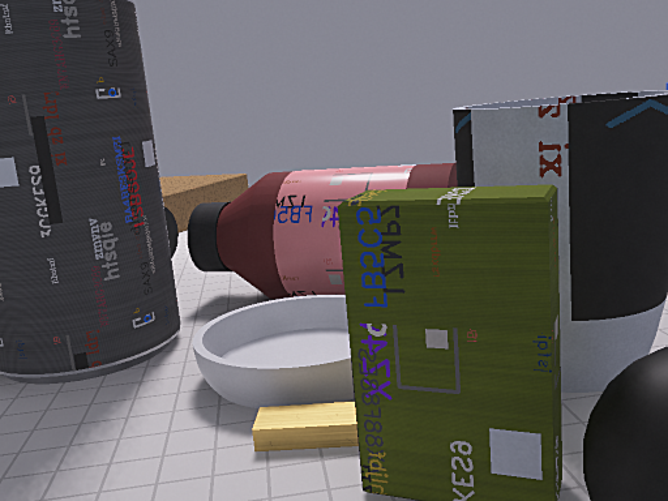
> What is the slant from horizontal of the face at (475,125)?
Approx. 90°
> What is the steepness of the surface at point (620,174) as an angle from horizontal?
Approx. 89°
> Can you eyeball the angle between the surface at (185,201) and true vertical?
Approx. 0°
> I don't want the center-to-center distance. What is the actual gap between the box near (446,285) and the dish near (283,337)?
Approx. 1.1 inches
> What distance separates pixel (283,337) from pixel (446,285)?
Approx. 4.6 inches
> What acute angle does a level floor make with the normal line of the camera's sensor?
Approx. 13°
